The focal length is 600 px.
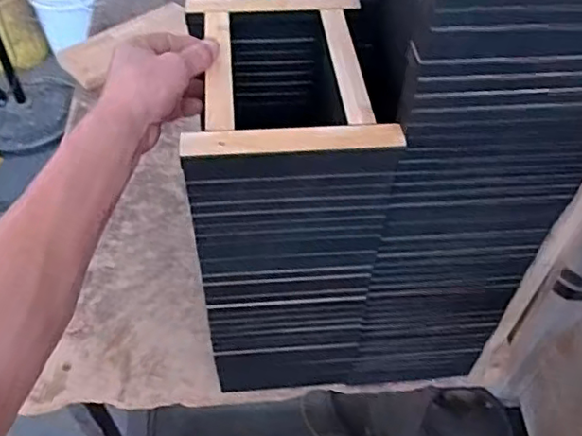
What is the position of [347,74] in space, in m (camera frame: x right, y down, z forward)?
(0.052, -0.131, 0.540)

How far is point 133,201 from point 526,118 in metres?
0.811

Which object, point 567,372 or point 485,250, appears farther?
point 567,372

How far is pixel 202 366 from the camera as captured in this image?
2.957 ft

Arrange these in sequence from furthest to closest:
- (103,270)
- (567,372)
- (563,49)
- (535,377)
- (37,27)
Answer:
(37,27)
(535,377)
(567,372)
(103,270)
(563,49)

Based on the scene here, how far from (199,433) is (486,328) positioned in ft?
3.404

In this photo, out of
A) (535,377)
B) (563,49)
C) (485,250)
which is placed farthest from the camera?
(535,377)

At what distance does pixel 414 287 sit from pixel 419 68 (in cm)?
32.4

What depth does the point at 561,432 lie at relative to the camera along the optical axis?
1325mm

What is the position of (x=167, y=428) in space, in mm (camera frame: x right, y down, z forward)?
(-325, 556, 1583)

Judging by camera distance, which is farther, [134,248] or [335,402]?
[335,402]

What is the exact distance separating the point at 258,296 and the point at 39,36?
2398 millimetres

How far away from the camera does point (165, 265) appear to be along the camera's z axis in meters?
1.027

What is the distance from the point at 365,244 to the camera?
60.2cm

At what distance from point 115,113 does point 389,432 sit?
3.987ft

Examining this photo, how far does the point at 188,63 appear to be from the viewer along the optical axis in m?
0.501

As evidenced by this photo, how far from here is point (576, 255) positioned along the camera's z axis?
1079mm

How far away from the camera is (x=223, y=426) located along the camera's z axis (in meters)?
1.610

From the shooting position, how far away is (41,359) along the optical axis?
0.381 meters

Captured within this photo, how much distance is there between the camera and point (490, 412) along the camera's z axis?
5.185 feet

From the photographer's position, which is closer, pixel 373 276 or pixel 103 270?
pixel 373 276

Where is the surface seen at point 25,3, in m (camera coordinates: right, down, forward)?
(-1.106, -0.894, 2.438)

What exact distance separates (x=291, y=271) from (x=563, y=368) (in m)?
0.937
